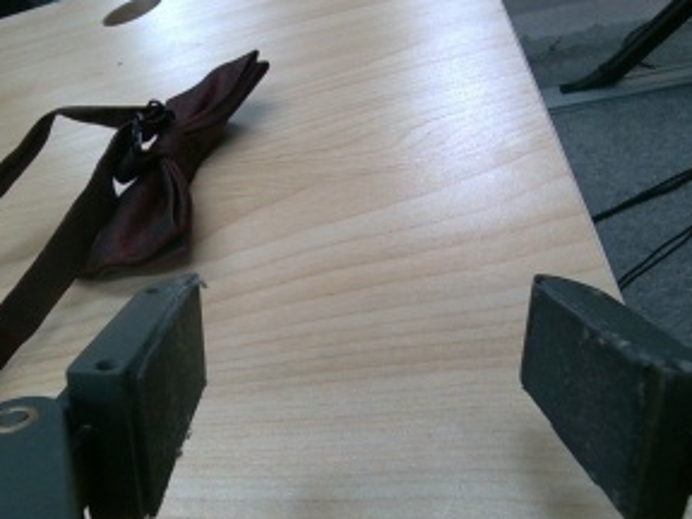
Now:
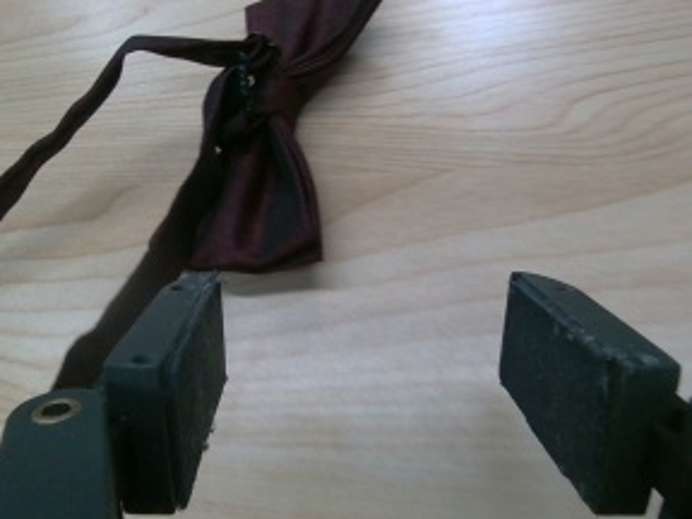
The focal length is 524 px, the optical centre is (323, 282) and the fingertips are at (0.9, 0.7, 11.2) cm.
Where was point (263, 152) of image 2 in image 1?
[154, 184]
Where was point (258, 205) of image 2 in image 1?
[146, 222]
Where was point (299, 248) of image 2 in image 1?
[167, 244]
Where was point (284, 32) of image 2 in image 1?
[186, 105]
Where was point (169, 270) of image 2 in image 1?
[66, 275]
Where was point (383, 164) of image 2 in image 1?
[257, 190]
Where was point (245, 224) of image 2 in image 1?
[131, 233]
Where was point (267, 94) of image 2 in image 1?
[162, 144]
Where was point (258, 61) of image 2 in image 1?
[153, 119]
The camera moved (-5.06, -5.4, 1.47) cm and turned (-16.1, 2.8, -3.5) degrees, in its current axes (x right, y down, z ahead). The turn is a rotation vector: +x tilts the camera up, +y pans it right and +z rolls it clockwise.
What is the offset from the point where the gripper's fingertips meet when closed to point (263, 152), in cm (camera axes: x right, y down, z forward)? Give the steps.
Same point in image 1: (154, 184)
Lens distortion: small
With the camera's turn undone = (154, 184) rotated by (16.1, -2.8, 3.5) degrees = (118, 2)
Parallax in y = 2 - 152 = -150 px
Pixels from centre = 2 - 282 = -280 px
Depth = (focal length * move down - pixels from centre * move ahead) / parallax = (524 * (-5.4) - (-280) * 1.47) / (-150) = (-2829.6 - (-411.6)) / (-150) = -2418 / (-150) = 16.1 cm
Right of the camera = (x - centre x) * depth / focal length = (263 - 323) * 16.1 / 524 = -1.8 cm
Down from the camera = (y - centre y) * depth / focal length = (152 - 282) * 16.1 / 524 = -4.0 cm
Offset = (right, down, depth) - fingertips = (-1.8, -4.0, 16.1) - (0.9, 0.7, 11.2) = (-2.7, -4.7, 4.9) cm
Between the fingers? no
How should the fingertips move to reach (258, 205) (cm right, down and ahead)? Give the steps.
Same point in image 1: (146, 222)
Lens distortion: small
With the camera's turn undone = (146, 222) rotated by (16.1, -2.8, 3.5) degrees = (110, 48)
Parallax in y = 48 - 205 = -157 px
Pixels from centre = 48 - 282 = -234 px
Depth = (focal length * move down - pixels from centre * move ahead) / parallax = (524 * (-5.4) - (-234) * 1.47) / (-157) = (-2829.6 - (-343.98)) / (-157) = -2485.62 / (-157) = 15.8 cm
Right of the camera = (x - centre x) * depth / focal length = (258 - 323) * 15.8 / 524 = -2.0 cm
Down from the camera = (y - centre y) * depth / focal length = (205 - 282) * 15.8 / 524 = -2.3 cm
Offset = (right, down, depth) - fingertips = (-2.0, -2.3, 15.8) - (0.9, 0.7, 11.2) = (-2.9, -3.0, 4.6) cm
Between the fingers? no
